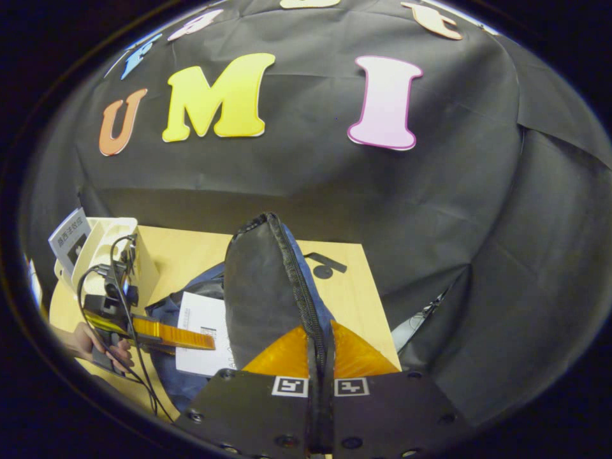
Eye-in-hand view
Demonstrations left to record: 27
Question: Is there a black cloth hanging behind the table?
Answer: Yes, there is.

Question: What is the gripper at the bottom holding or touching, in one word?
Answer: Backpack

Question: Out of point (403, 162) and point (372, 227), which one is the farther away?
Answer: point (372, 227)

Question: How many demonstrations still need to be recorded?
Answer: 27 demonstrations

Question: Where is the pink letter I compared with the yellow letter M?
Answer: The pink letter I is to the right of the yellow letter M.

